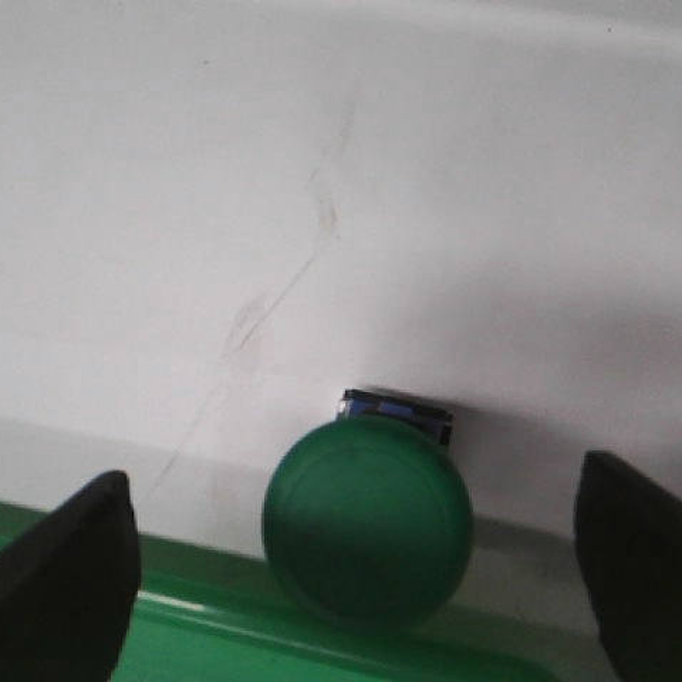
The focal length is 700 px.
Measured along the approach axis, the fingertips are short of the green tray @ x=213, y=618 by 4cm.
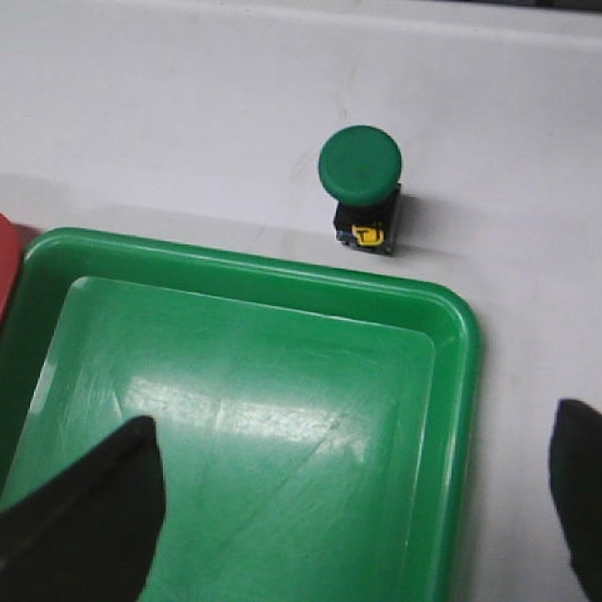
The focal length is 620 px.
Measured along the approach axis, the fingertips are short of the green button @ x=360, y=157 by 18cm.
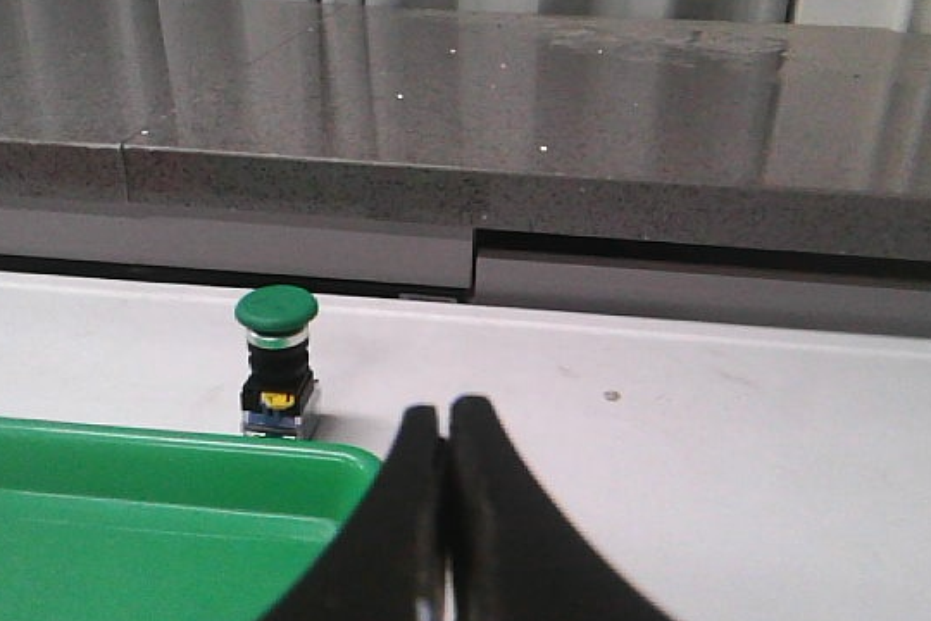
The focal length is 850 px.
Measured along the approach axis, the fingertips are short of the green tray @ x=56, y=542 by 19cm.
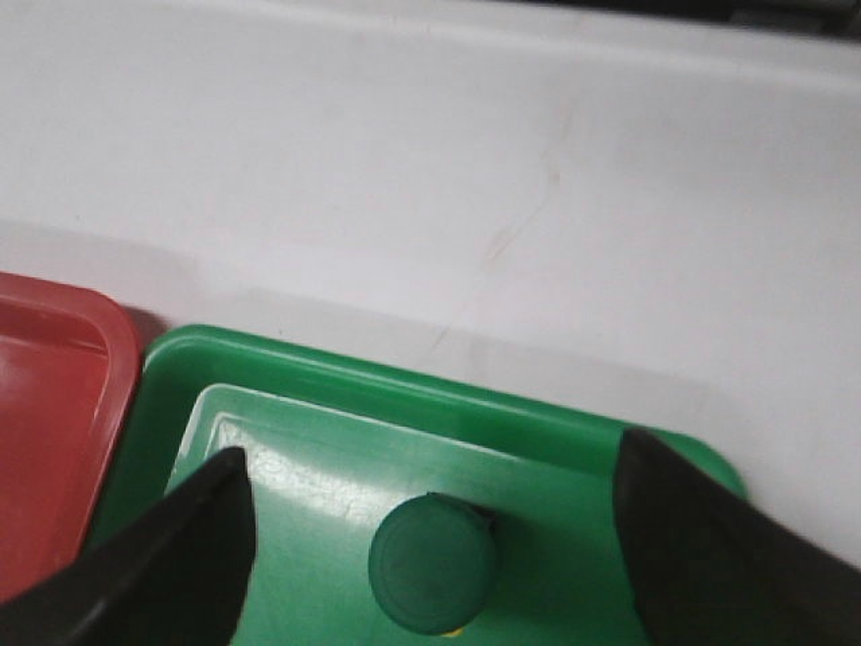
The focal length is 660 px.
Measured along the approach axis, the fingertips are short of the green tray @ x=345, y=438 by 15cm.
